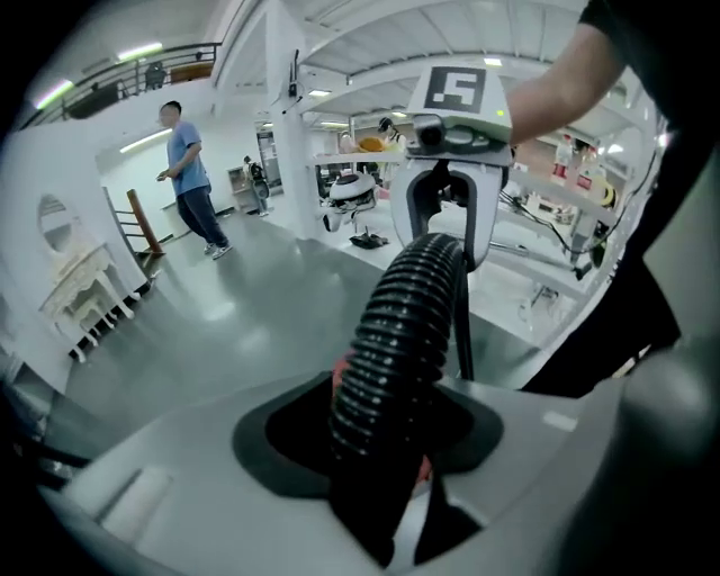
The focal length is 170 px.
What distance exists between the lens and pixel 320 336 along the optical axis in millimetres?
804

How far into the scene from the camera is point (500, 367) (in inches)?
25.12

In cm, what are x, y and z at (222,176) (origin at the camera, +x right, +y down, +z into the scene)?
(-328.4, -260.5, 278.5)

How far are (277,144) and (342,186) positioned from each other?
74.5 centimetres

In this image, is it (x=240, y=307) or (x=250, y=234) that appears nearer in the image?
(x=240, y=307)

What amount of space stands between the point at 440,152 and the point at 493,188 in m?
0.059

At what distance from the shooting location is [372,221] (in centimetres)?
110.5

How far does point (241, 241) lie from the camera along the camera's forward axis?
1789 mm

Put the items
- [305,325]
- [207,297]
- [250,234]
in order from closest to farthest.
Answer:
[305,325] → [207,297] → [250,234]

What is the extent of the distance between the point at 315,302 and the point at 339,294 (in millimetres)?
151

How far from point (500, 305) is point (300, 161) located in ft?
6.360

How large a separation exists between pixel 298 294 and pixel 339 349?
48.5 cm

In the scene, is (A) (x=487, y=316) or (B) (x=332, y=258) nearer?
(A) (x=487, y=316)

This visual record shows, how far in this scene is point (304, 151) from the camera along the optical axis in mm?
1122

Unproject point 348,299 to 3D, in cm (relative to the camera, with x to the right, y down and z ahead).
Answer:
(-9.8, 6.5, 99.1)

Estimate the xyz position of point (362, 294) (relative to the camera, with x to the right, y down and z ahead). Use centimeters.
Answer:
(-1.2, 3.3, 102.4)

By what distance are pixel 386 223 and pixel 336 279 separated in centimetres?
49.4

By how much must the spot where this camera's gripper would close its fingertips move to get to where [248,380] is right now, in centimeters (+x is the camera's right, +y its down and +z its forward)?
(-53.2, 36.1, 50.9)

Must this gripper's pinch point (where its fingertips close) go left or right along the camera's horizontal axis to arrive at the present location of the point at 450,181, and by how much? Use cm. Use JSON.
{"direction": "right", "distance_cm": 7.9}

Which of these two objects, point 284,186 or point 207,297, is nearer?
point 207,297

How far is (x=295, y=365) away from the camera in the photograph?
69.1 cm

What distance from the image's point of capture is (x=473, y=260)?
0.125 m

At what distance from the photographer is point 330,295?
1023 millimetres

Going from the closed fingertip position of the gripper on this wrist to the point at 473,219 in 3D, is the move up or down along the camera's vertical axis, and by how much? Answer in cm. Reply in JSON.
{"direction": "up", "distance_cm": 11.3}

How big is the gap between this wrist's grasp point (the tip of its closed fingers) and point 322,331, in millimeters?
769

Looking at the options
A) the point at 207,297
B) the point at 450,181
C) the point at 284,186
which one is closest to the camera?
the point at 450,181

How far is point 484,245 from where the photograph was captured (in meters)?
0.121
